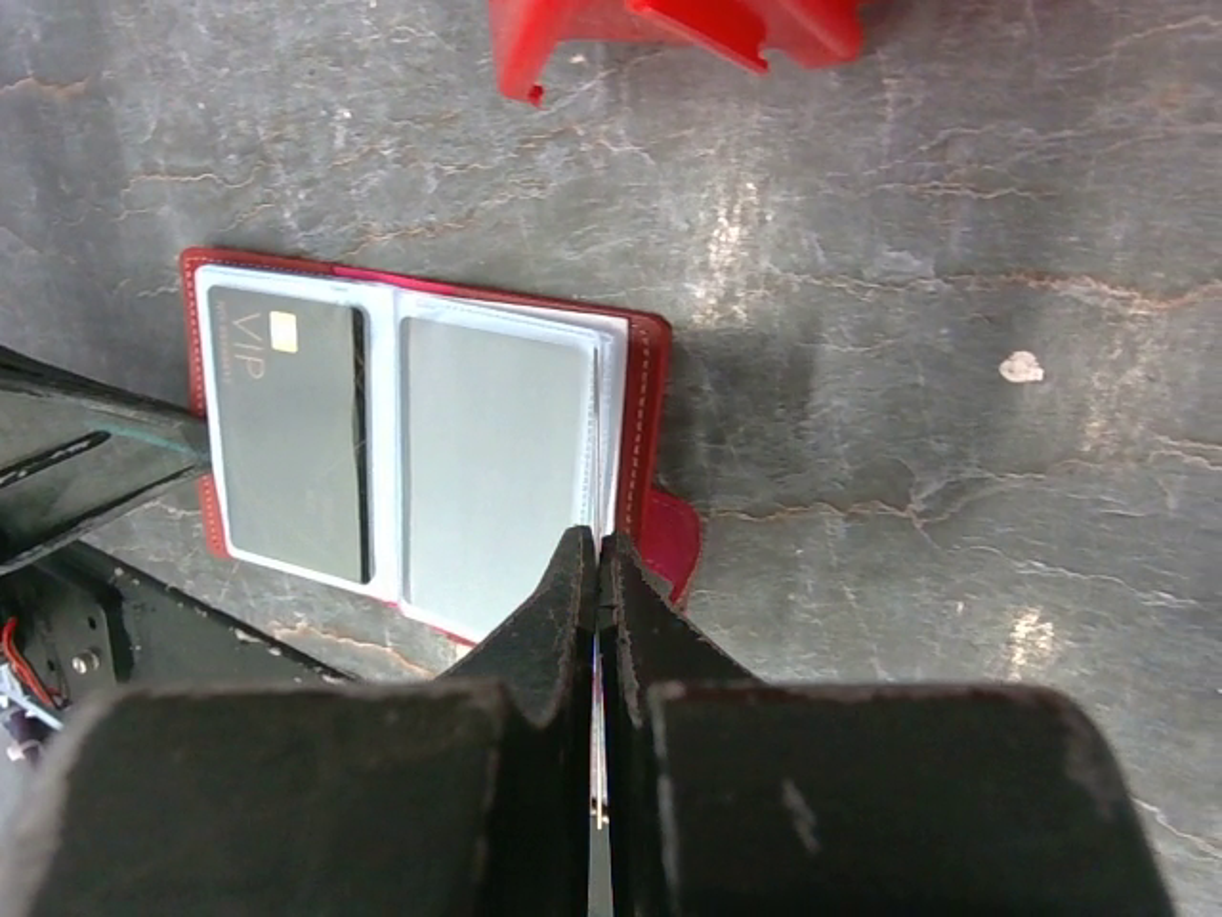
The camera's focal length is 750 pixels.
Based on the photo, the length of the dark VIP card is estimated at 84 millimeters.
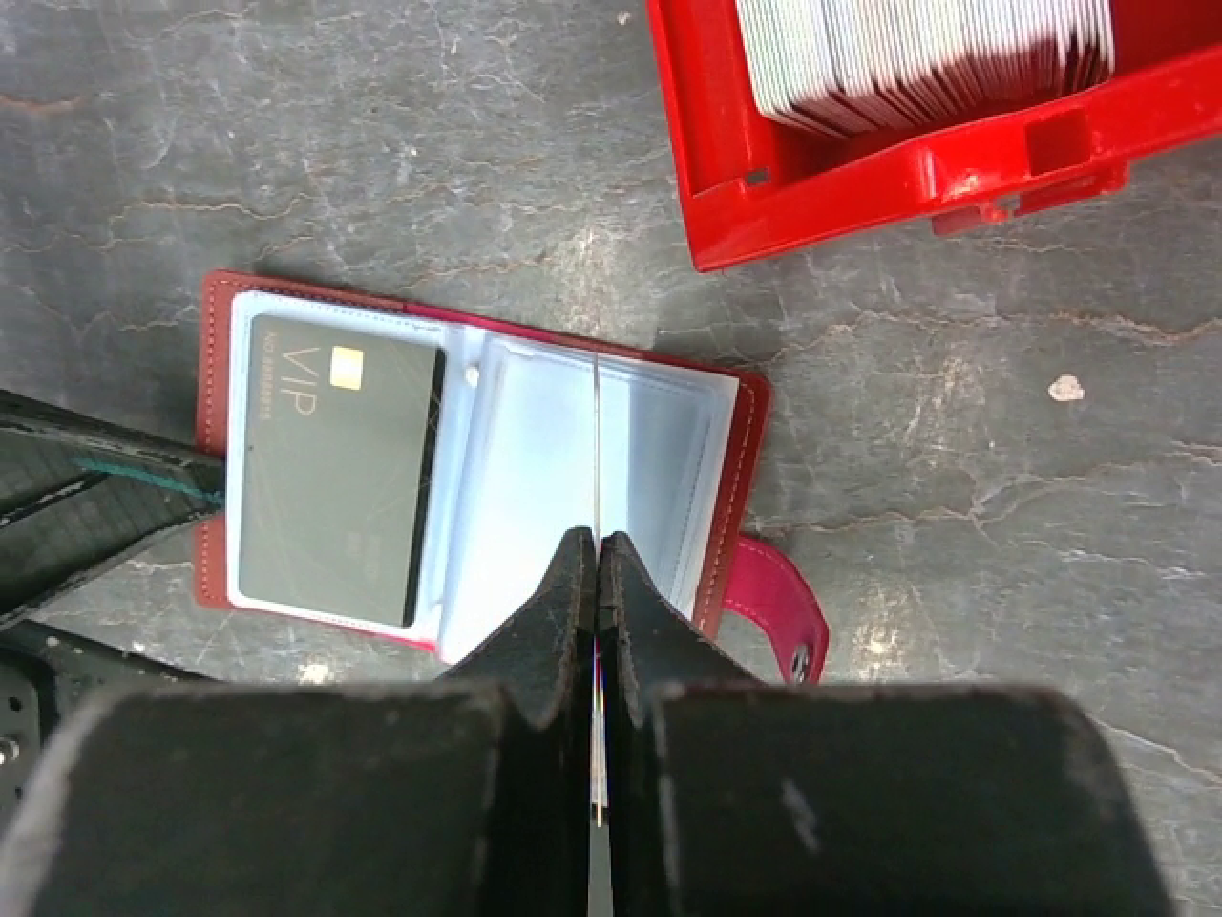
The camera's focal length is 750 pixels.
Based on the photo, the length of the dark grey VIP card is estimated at 85 millimeters.
